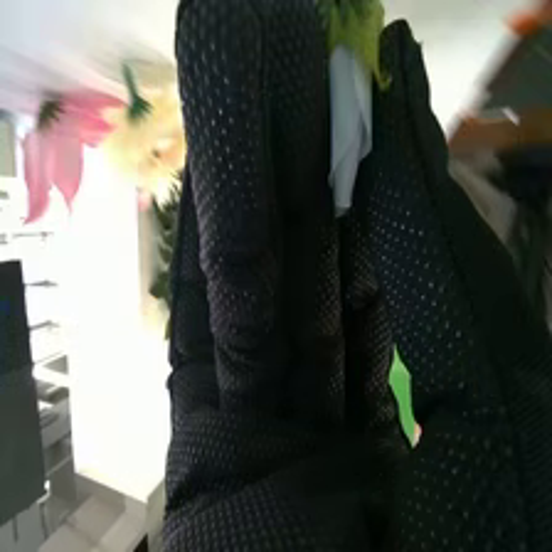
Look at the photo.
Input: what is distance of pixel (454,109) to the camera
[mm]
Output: 206 millimeters
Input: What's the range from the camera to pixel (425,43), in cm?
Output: 13.1 centimeters
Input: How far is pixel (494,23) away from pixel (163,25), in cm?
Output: 13.8 centimeters
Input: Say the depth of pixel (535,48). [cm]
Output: 13.3 centimeters
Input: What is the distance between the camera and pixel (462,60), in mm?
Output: 145 millimeters
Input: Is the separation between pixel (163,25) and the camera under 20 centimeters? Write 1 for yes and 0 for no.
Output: 1
